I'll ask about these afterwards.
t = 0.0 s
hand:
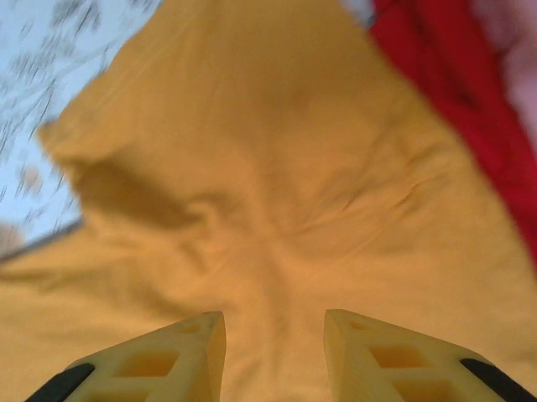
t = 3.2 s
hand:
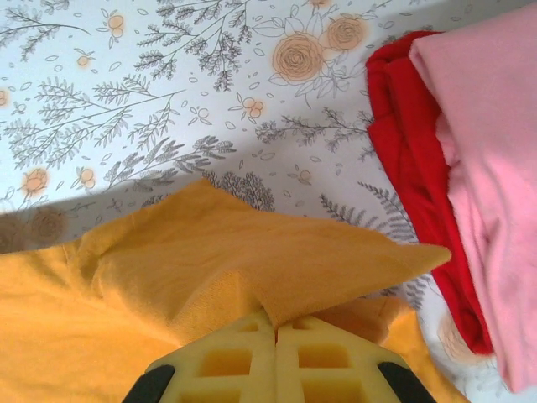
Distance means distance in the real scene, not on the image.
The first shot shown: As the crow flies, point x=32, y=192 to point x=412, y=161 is 0.233 metres.
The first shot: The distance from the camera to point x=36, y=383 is 0.215 metres.
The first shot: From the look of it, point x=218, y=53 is 0.188 metres from the camera.
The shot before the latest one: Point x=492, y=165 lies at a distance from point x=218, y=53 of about 0.156 metres.
